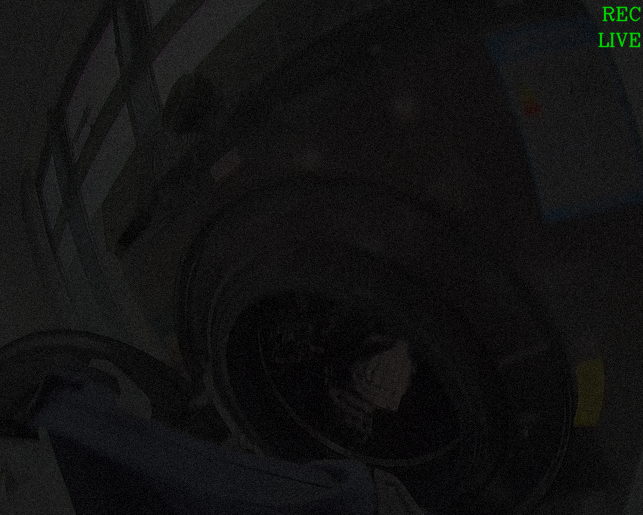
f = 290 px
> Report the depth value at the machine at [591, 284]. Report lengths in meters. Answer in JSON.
{"result_m": 0.130}
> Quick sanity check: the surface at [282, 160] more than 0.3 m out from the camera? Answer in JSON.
{"result": false}
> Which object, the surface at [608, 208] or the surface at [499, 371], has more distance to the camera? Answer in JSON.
{"result": "surface at [499, 371]"}
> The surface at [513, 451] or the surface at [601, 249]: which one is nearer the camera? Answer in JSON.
{"result": "surface at [601, 249]"}
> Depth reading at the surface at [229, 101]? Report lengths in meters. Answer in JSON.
{"result_m": 0.234}
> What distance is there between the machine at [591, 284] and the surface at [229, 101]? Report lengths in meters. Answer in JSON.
{"result_m": 0.299}
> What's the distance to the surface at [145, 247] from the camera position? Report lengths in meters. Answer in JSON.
{"result_m": 0.367}
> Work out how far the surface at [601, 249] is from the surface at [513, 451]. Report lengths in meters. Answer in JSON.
{"result_m": 0.180}
